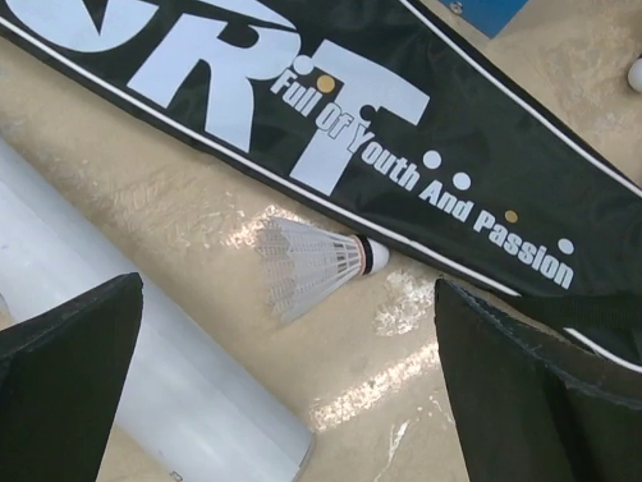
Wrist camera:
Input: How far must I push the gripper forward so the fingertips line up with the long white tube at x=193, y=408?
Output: About 0.7 cm
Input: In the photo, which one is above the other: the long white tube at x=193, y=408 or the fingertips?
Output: The fingertips
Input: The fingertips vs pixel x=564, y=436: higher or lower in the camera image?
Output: Higher
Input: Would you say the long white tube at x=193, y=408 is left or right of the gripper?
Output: Left
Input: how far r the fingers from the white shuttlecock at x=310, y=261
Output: About 12.5 cm
